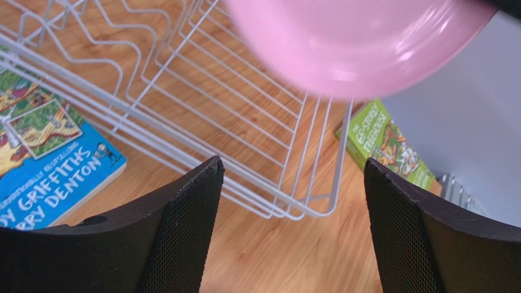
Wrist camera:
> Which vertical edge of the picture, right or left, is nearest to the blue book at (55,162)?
left
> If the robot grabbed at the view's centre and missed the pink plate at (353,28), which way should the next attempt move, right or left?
right
